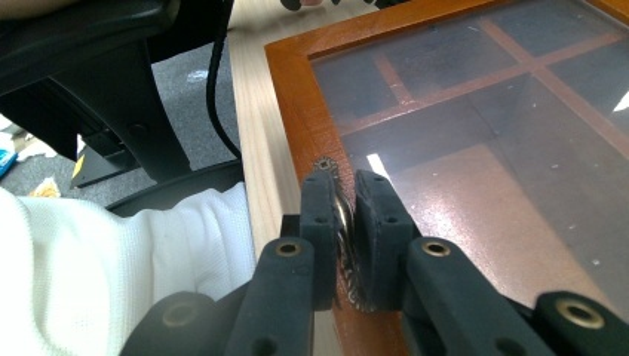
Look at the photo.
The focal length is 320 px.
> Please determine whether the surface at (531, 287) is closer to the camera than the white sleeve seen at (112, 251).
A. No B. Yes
B.
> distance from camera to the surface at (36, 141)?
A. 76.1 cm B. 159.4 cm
B.
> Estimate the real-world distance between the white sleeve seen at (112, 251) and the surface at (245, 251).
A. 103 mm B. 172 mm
A.
